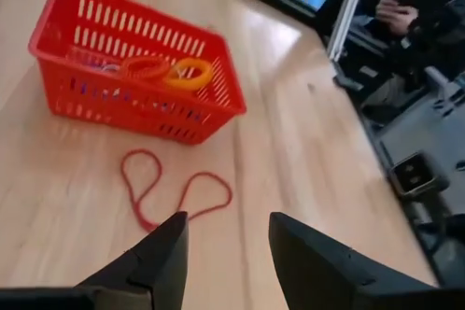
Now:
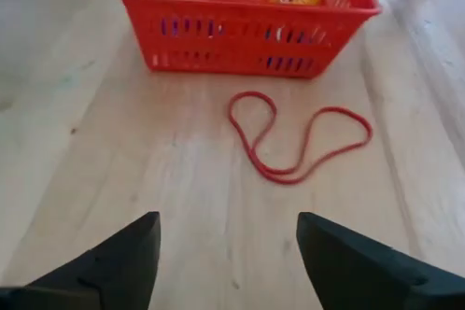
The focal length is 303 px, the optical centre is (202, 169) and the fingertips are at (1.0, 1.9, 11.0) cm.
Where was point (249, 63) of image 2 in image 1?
[145, 126]
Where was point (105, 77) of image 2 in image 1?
[1, 113]
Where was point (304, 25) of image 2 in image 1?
[192, 109]
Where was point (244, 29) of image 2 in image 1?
[143, 102]
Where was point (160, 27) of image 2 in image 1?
[69, 85]
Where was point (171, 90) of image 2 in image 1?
[70, 136]
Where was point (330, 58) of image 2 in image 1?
[209, 133]
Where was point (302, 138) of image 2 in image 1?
[180, 197]
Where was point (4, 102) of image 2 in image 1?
out of view
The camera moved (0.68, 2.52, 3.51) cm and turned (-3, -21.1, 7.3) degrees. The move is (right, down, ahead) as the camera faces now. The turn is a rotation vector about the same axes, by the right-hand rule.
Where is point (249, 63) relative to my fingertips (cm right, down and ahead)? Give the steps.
In image 1: (145, 126)
Lens distortion: small
Corrected for the turn = (145, 126) rotated by (3, 21.1, -7.3) degrees = (251, 110)
Parallax in y = 110 - 63 = 47 px
Pixels from centre = 110 - 169 = -59 px
Depth = (focal length * move down - pixels from centre * move ahead) / parallax = (303 * 2.52 - (-59) * 3.51) / 47 = (763.56 - (-207.09)) / 47 = 970.65 / 47 = 20.7 cm
Right of the camera = (x - centre x) * depth / focal length = (249 - 202) * 20.7 / 303 = 3.2 cm
Down from the camera = (y - centre y) * depth / focal length = (63 - 169) * 20.7 / 303 = -7.2 cm
From the fingertips = (right, down, depth) - fingertips = (3.2, -7.2, 20.7) - (1.0, 1.9, 11.0) = (2.2, -9.1, 9.7) cm
Would closing now pinch that exact spot? no
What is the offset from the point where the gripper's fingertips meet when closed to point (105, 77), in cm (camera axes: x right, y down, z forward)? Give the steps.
In image 1: (1, 113)
Lens distortion: small
Corrected for the turn = (1, 113) rotated by (3, 21.1, -7.3) degrees = (129, 122)
Parallax in y = 122 - 77 = 45 px
Pixels from centre = 122 - 169 = -47 px
Depth = (focal length * move down - pixels from centre * move ahead) / parallax = (303 * 2.52 - (-47) * 3.51) / 45 = (763.56 - (-164.97)) / 45 = 928.53 / 45 = 20.6 cm
Right of the camera = (x - centre x) * depth / focal length = (105 - 202) * 20.6 / 303 = -6.6 cm
Down from the camera = (y - centre y) * depth / focal length = (77 - 169) * 20.6 / 303 = -6.3 cm
From the fingertips = (right, down, depth) - fingertips = (-6.6, -6.3, 20.6) - (1.0, 1.9, 11.0) = (-7.6, -8.2, 9.6) cm
Would closing now pinch that exact spot? no
